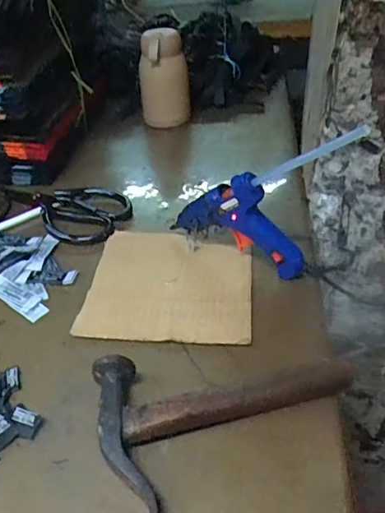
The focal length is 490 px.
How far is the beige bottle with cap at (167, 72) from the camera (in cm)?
76.7
